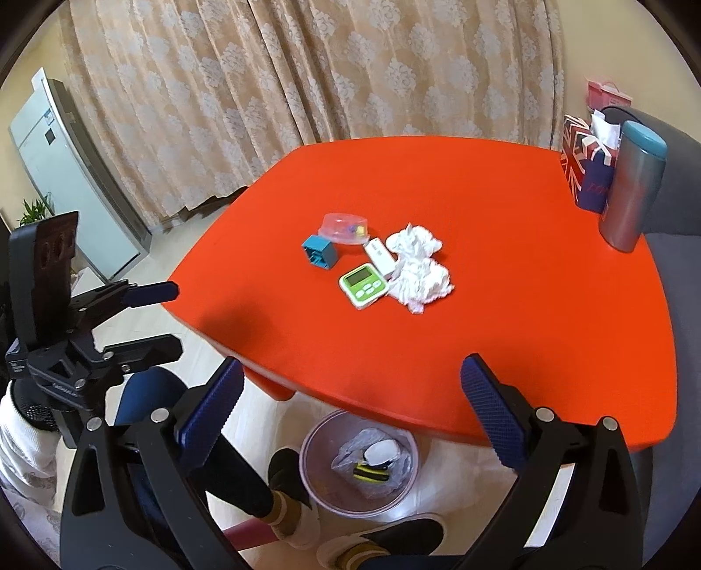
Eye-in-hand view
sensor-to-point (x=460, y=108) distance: 944 mm
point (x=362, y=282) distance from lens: 277 mm
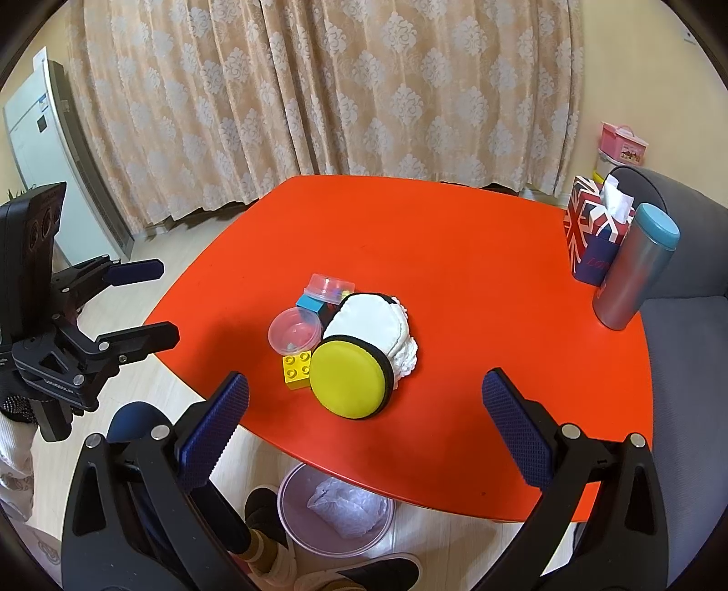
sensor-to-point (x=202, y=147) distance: 1128 mm
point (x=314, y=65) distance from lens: 821 mm
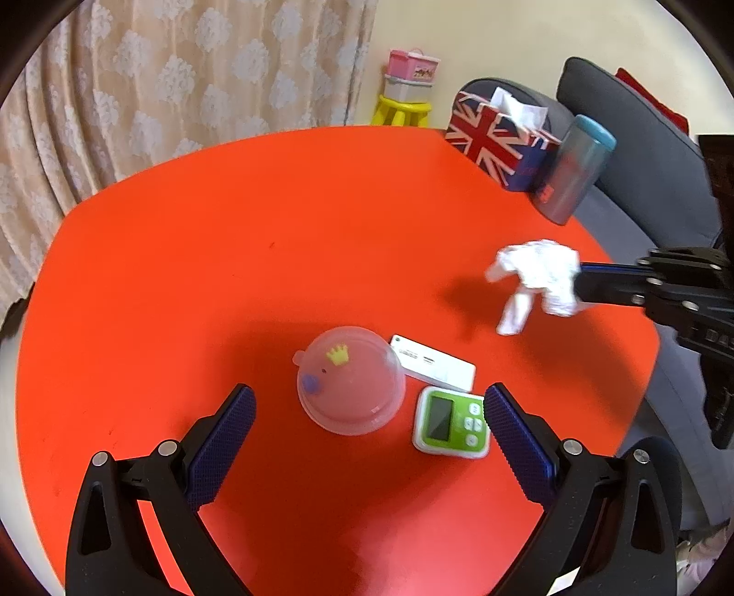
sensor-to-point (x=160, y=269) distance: 182 mm
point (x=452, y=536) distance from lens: 116 mm
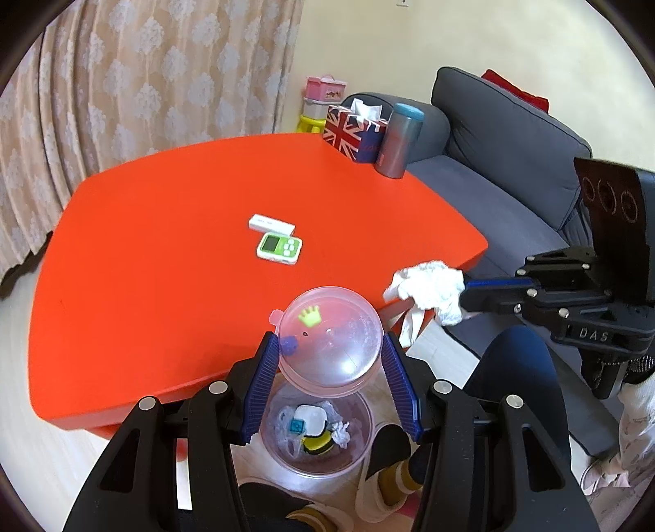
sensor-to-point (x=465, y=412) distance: 60 mm
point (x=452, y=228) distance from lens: 408 mm
